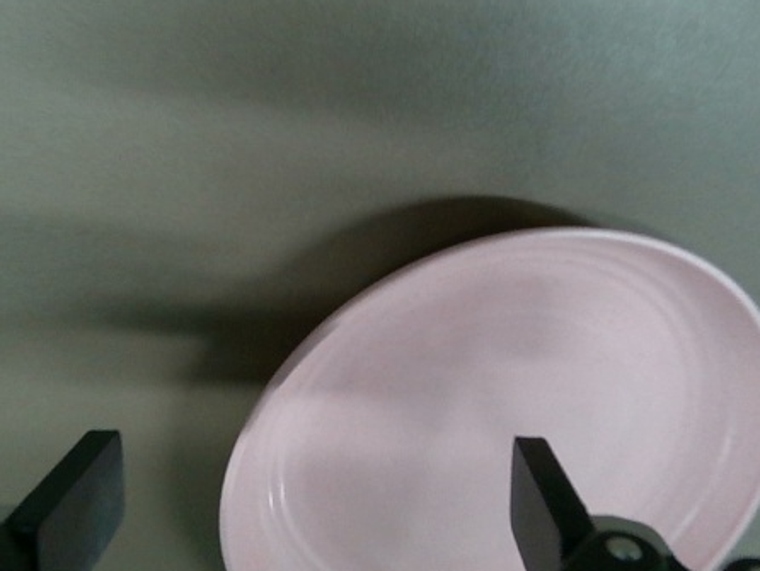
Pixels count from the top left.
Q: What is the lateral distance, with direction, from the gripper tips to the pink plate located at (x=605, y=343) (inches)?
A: 3.8 in to the right
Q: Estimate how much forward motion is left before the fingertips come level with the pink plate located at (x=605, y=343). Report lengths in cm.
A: 7.1 cm
